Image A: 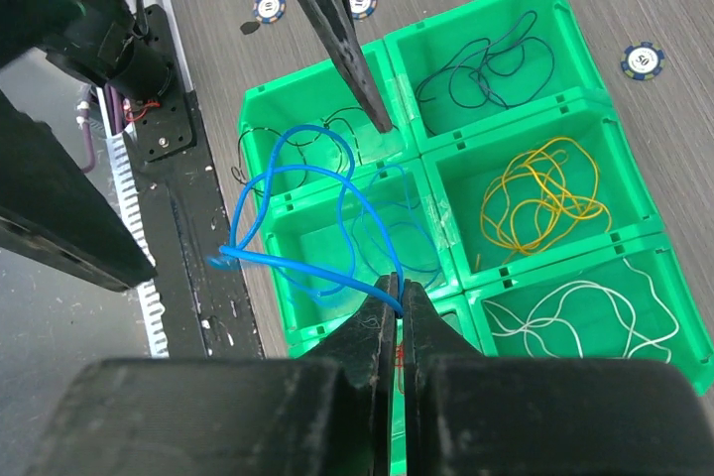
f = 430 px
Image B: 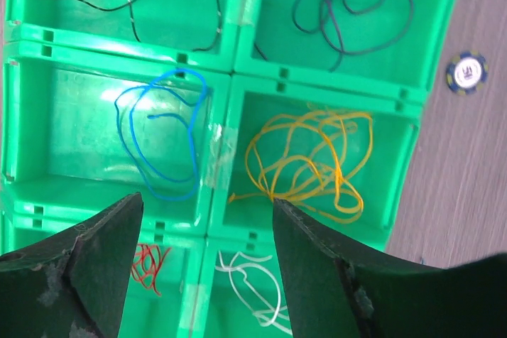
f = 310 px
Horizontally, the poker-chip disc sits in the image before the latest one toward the right.
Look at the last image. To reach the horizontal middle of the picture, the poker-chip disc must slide left.
